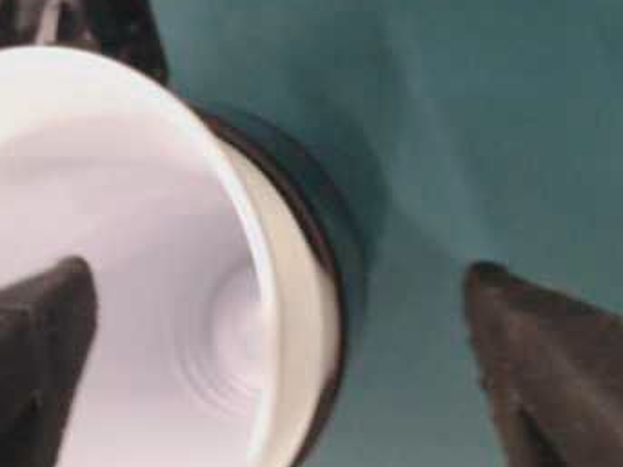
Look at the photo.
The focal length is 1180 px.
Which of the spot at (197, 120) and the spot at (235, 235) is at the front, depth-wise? spot at (197, 120)
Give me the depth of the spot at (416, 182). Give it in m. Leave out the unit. 0.246
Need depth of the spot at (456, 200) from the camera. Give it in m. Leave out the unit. 0.245
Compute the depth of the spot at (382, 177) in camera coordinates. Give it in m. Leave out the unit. 0.247
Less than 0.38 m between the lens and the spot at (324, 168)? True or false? true
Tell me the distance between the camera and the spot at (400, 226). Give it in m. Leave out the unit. 0.247
